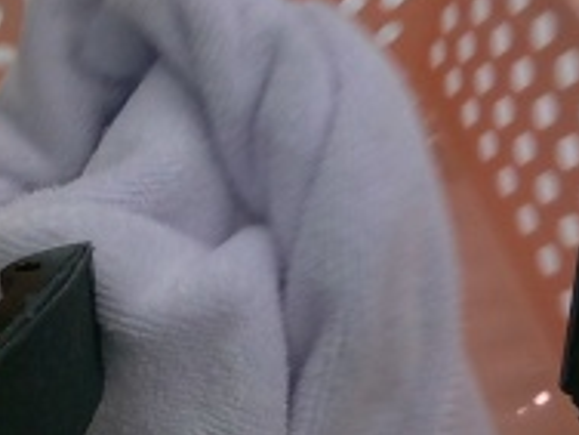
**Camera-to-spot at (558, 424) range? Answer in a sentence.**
The estimated depth of the spot at (558, 424) from the camera is 0.194 metres.

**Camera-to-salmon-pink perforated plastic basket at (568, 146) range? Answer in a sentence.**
The estimated depth of the salmon-pink perforated plastic basket at (568, 146) from the camera is 0.182 metres.

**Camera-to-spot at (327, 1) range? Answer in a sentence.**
The estimated depth of the spot at (327, 1) from the camera is 0.235 metres.

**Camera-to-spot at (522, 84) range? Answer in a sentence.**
The estimated depth of the spot at (522, 84) from the camera is 0.199 metres.

